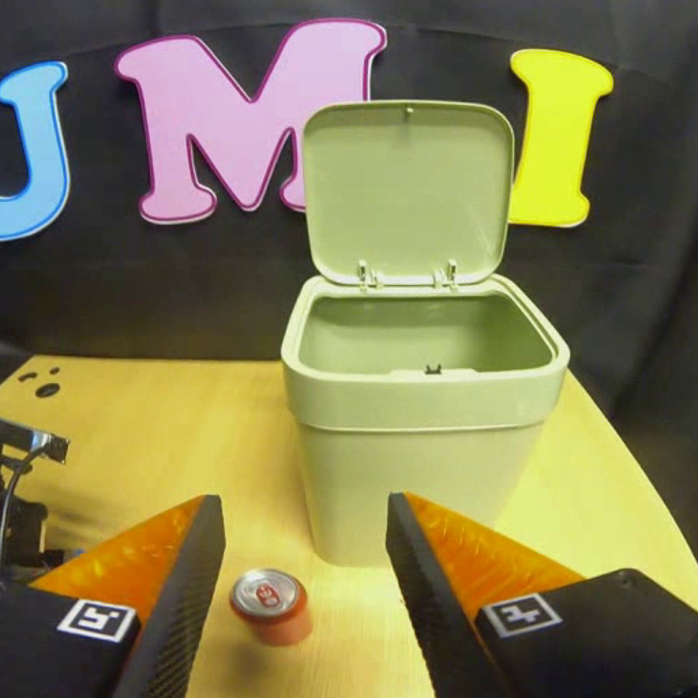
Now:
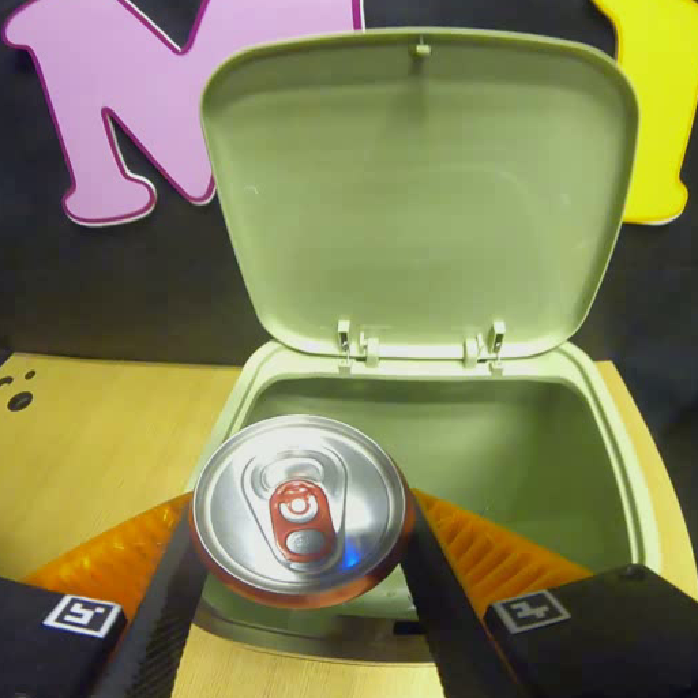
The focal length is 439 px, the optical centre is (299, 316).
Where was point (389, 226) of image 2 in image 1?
[390, 203]
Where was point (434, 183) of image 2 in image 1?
[413, 180]
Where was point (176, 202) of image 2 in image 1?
[230, 209]
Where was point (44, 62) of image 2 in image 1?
[147, 93]
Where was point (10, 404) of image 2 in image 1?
[37, 392]
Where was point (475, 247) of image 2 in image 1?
[435, 214]
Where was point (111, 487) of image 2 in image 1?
[144, 445]
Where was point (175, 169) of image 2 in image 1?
[234, 183]
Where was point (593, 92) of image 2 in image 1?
[497, 139]
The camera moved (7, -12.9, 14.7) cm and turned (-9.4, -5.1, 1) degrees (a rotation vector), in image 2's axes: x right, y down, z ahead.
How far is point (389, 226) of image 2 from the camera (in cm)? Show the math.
In image 1: (390, 203)
Lens distortion: too large to triangulate
Depth ≈ 19.6 cm
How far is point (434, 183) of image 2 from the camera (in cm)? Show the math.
In image 1: (413, 180)
Lens distortion: too large to triangulate
Depth ≈ 17.6 cm
